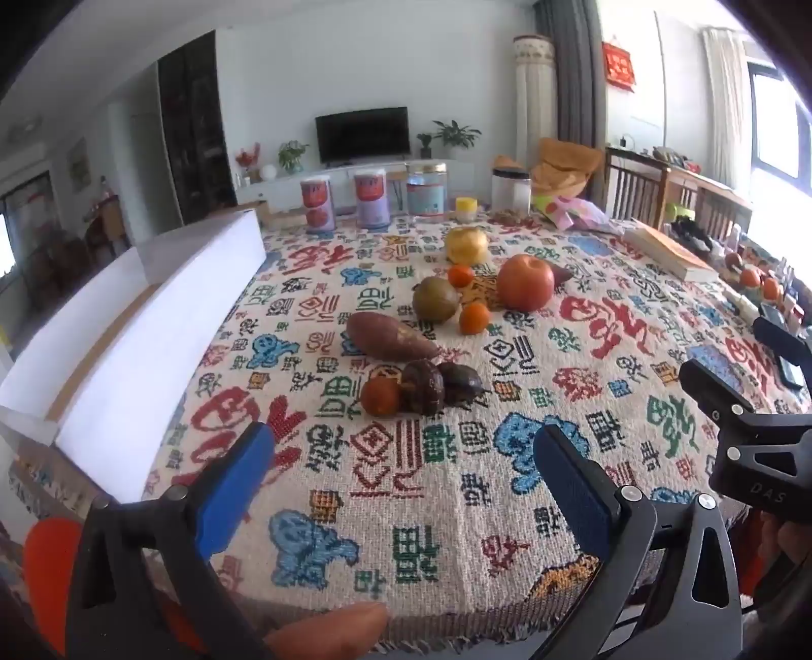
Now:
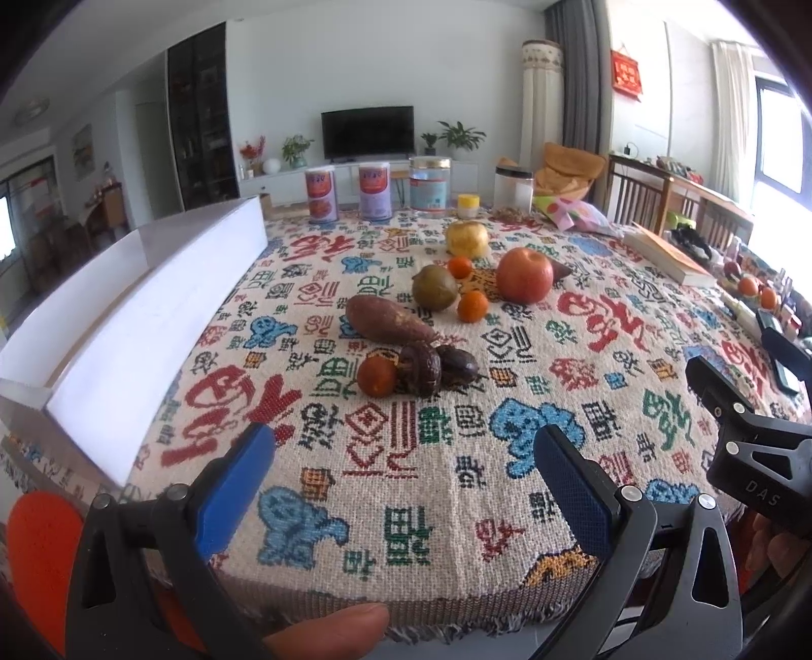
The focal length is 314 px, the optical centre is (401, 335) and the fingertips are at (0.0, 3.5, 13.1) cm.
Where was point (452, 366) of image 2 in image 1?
[455, 384]
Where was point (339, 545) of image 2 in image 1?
[350, 565]
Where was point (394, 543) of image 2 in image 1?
[403, 562]
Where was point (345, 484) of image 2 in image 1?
[353, 505]
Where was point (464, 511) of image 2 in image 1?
[470, 529]
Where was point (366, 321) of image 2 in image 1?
[367, 339]
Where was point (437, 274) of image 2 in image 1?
[437, 288]
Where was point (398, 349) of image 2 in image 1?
[400, 365]
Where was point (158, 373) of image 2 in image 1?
[164, 395]
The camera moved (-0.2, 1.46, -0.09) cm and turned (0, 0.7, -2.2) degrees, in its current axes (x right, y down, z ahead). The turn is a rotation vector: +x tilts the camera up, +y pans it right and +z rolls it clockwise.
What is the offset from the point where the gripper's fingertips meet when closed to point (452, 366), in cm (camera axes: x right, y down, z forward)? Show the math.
Same point in image 1: (455, 384)
Lens distortion: small
With the camera's turn undone = (455, 384) rotated by (0, -0.7, 2.2) degrees = (449, 386)
Parallax in y = 386 − 366 = 20 px
Pixels from centre = 386 − 335 = 51 px
Depth = (focal length × move down − pixels from centre × move ahead) / parallax = (314 × 1.46 − 51 × (-0.09)) / 20 = (458.44 − (-4.59)) / 20 = 463.03 / 20 = 23.2 cm
Right of the camera = (x − centre x) × depth / focal length = (452 − 401) × 23.2 / 314 = 3.8 cm
Down from the camera = (y − centre y) × depth / focal length = (366 − 335) × 23.2 / 314 = 2.3 cm
Offset = (right, down, depth) − fingertips = (3.8, 2.3, 23.2) − (0.0, 3.5, 13.1) = (3.8, -1.2, 10.1) cm
Between the fingers? no
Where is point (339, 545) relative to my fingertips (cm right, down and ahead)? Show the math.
Same point in image 1: (350, 565)
Lens distortion: too large to triangulate
Estimated depth ≈ 14.9 cm
Right of the camera ≈ -3.6 cm
Down from the camera ≈ 12.1 cm
Offset = (right, down, depth) − fingertips = (-3.6, 12.1, 14.9) − (0.0, 3.5, 13.1) = (-3.6, 8.6, 1.8) cm
Between the fingers? no
